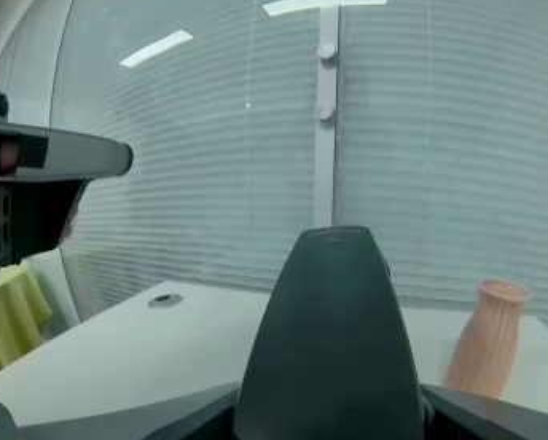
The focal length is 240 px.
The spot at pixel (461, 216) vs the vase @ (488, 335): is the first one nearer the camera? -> No.
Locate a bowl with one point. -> There isn't a bowl in this view.
